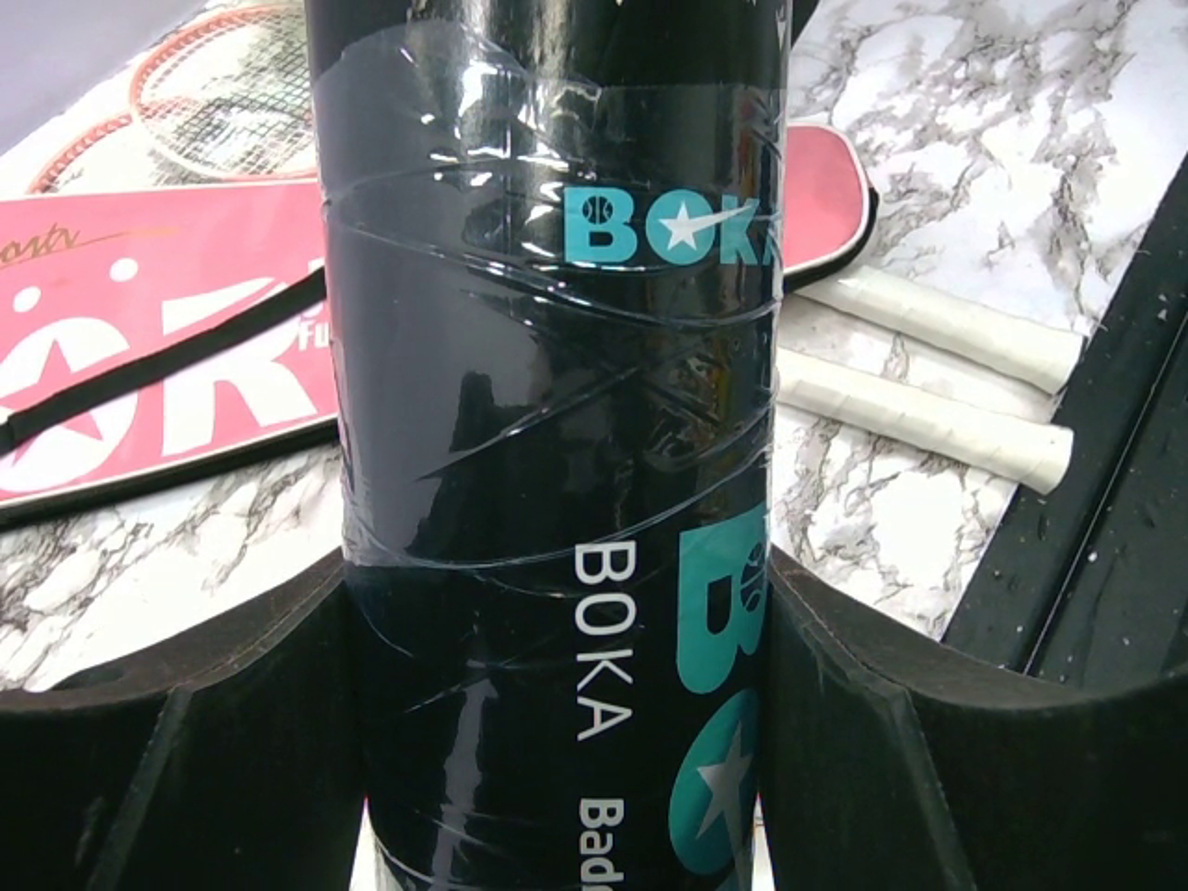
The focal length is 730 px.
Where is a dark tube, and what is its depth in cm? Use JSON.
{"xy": [550, 171], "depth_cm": 7.5}
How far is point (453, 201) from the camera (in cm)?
7.7
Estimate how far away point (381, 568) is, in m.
0.10
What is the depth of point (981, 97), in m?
0.44
